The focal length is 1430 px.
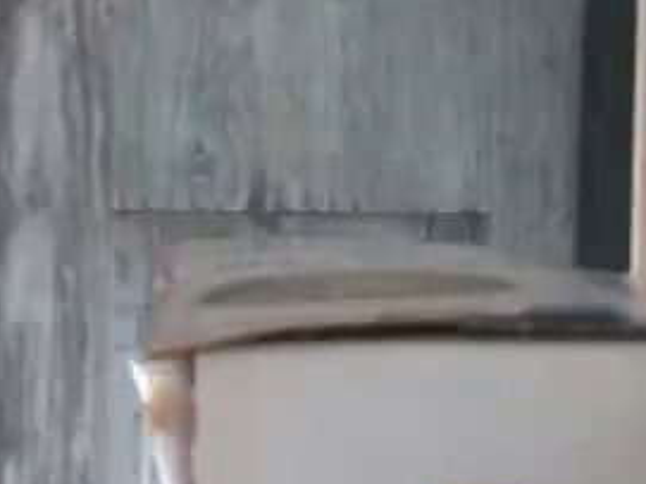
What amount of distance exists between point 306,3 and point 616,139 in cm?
11.7

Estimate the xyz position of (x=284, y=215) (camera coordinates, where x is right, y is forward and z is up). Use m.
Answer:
(-0.013, 0.499, 0.009)

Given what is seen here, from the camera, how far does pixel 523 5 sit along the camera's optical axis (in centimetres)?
50.2

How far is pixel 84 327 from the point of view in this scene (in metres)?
0.50

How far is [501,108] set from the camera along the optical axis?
50.3 centimetres

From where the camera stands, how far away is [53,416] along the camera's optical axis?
1.632 ft

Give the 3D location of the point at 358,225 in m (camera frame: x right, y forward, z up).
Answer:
(0.012, 0.501, 0.006)

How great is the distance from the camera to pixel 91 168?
49.5 cm

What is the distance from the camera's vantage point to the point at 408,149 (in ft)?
1.65

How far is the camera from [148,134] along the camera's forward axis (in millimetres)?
496

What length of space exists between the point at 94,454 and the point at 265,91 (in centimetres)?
13.9

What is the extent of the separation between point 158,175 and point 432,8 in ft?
0.36

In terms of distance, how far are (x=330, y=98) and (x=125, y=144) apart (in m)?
0.07

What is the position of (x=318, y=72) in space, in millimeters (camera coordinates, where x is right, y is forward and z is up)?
(-1, 499, 59)

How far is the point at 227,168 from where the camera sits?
498 millimetres

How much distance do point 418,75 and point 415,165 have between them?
0.03 metres

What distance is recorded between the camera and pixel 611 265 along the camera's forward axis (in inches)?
17.90
